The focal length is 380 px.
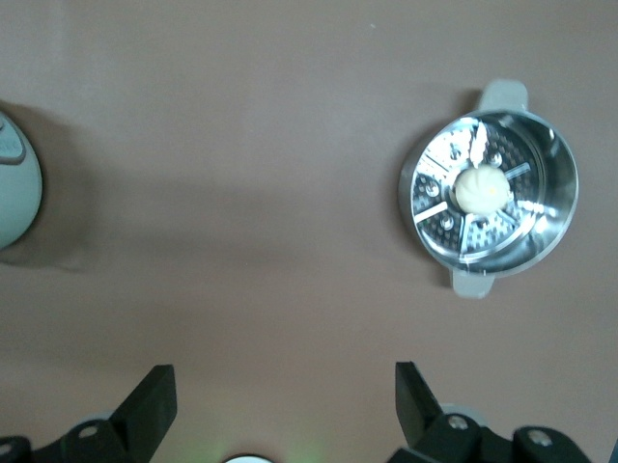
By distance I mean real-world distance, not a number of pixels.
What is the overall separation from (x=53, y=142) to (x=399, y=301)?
61.4 cm

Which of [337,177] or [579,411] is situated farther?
[579,411]

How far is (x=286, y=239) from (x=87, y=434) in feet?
1.688

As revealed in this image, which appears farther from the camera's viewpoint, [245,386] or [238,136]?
[245,386]

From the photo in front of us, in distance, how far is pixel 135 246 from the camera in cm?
61.6

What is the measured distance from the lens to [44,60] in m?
0.557

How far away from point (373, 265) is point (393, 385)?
0.228 metres

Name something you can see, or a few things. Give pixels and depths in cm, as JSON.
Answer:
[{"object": "pot", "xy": [14, 193], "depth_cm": 52.2}]

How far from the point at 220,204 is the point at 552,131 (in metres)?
0.499

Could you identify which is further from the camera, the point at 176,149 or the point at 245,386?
the point at 245,386

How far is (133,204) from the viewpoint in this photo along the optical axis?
601 mm

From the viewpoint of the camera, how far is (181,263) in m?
0.621

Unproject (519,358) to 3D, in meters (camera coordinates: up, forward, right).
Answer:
(-0.222, 0.656, 0.368)

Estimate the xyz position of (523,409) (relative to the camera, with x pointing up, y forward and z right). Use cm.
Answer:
(-32.4, 67.8, 38.9)

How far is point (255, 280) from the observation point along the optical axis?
627 millimetres

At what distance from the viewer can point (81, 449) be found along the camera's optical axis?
0.312ft

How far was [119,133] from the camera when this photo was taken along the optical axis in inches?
22.78

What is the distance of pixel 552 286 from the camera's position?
62.9 centimetres
